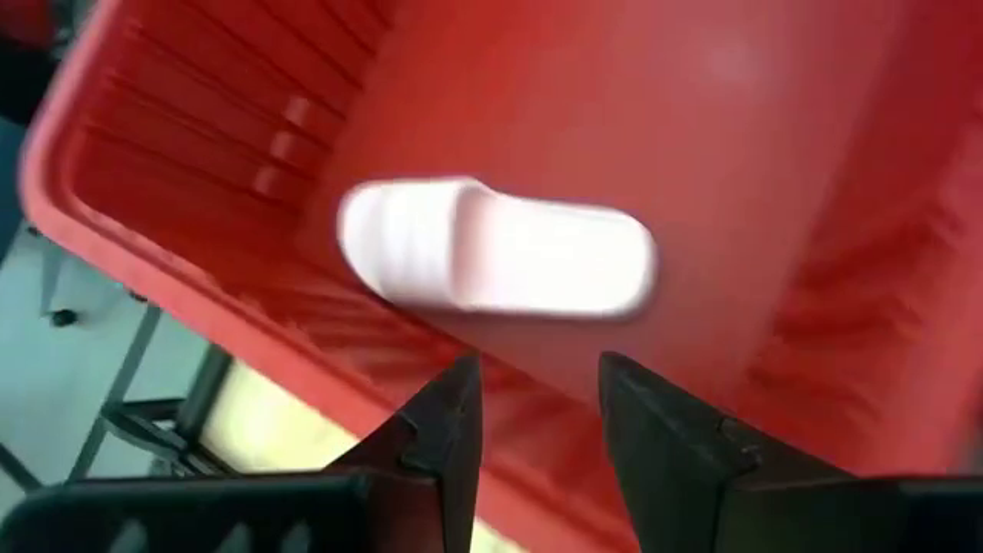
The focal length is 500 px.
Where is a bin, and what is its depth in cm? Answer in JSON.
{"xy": [765, 122], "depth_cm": 34.6}
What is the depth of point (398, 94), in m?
0.441
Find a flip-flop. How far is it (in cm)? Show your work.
Location: (452, 245)
Opposite edges: (339, 237), (655, 254)
Size in pixels = sqrt((655 - 339)**2 + (254 - 237)**2) = 316 px
True size ~ 24.2 cm
Distance = focal length * true size / size in pixels = 500 * 24.2 / 316 = 38.3 cm
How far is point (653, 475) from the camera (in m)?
0.078
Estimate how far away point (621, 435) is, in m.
0.091
